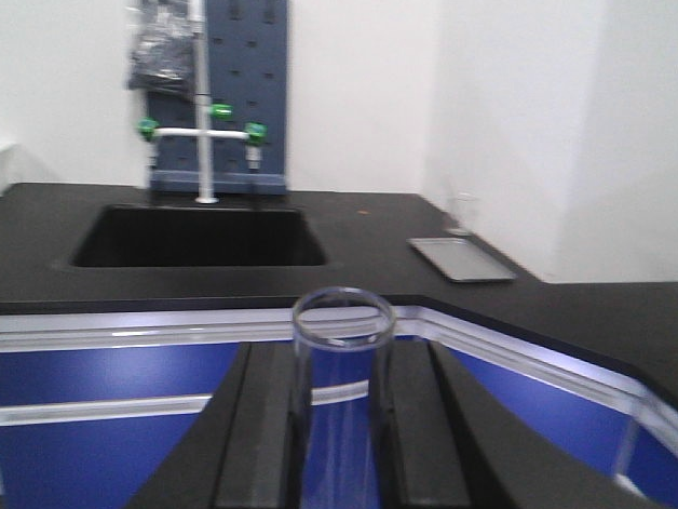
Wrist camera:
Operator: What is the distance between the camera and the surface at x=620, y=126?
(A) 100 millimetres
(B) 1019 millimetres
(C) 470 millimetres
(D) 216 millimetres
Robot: (B) 1019 millimetres
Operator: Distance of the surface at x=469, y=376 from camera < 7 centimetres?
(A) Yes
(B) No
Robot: (B) No
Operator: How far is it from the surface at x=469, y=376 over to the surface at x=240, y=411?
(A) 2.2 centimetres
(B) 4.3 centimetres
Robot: (B) 4.3 centimetres
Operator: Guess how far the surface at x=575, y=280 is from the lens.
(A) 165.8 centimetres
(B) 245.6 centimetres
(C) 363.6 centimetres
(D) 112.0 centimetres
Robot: (D) 112.0 centimetres
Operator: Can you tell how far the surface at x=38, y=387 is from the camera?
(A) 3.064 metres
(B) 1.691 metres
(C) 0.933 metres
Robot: (C) 0.933 metres
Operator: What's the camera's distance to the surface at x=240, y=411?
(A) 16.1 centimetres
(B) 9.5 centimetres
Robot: (B) 9.5 centimetres
